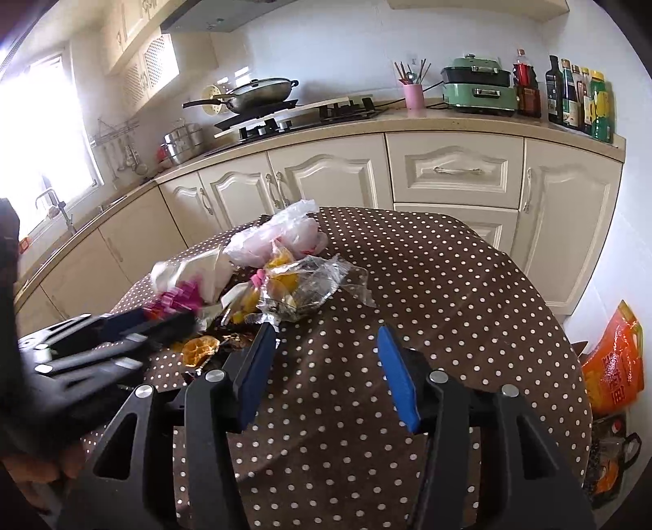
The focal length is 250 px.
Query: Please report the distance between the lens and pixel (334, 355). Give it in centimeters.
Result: 16.8 centimeters
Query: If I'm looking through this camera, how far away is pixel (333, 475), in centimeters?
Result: 10.3 centimeters
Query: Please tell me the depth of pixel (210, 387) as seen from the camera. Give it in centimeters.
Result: 6.7 centimeters
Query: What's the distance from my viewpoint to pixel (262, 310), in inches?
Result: 7.8 inches
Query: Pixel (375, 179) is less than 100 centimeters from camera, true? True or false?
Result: true
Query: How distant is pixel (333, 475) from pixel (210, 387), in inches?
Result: 3.7 inches
